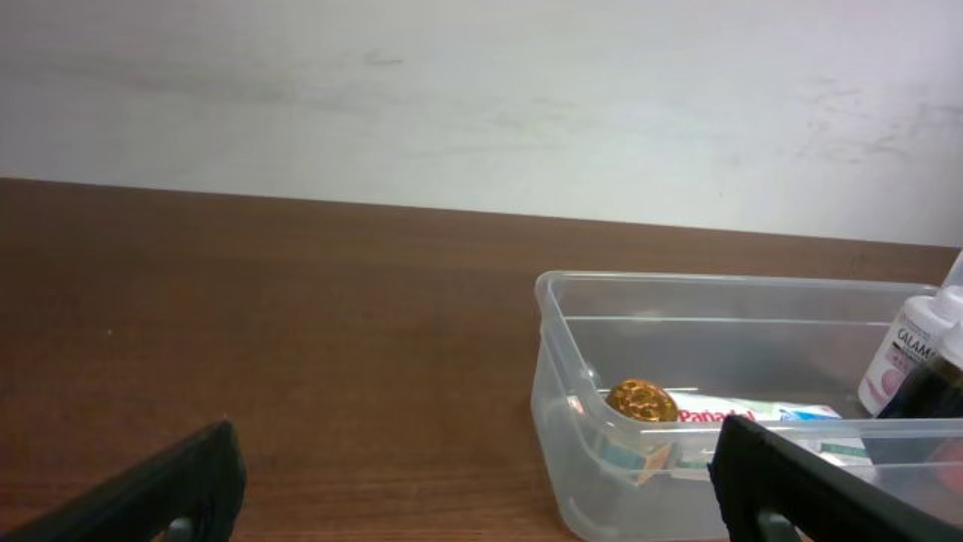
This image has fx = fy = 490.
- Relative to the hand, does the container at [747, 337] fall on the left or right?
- right
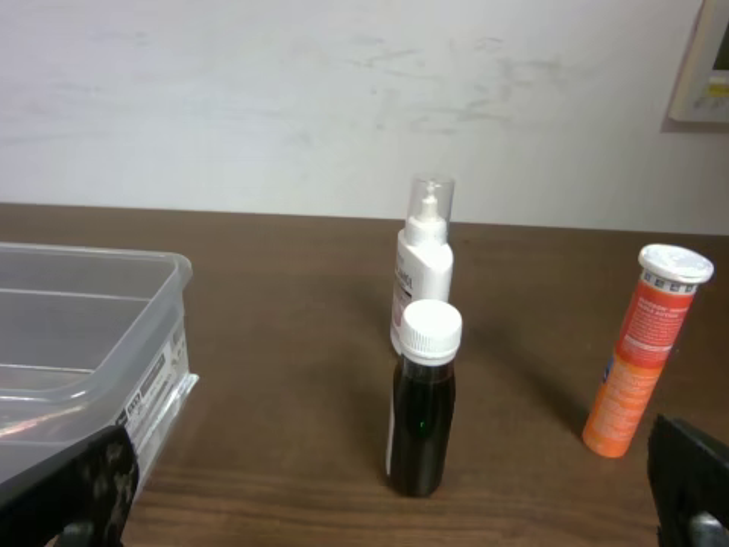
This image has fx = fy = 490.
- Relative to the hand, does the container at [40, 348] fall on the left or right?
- left
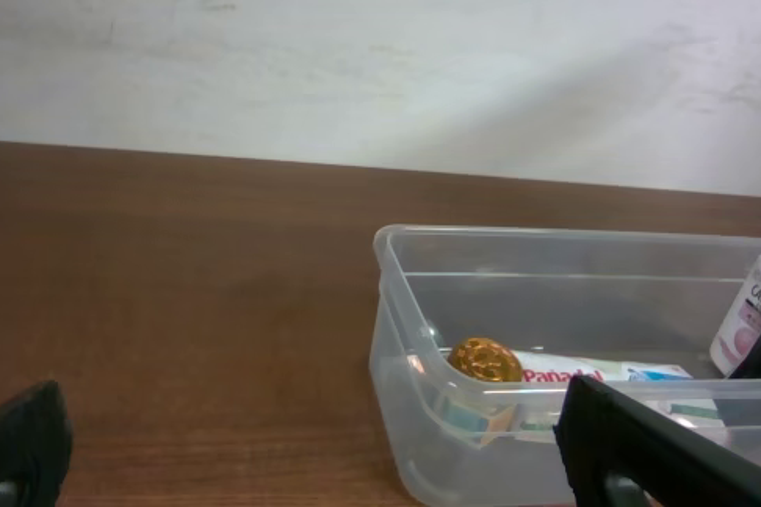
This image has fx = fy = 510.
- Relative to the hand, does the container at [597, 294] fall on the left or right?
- right
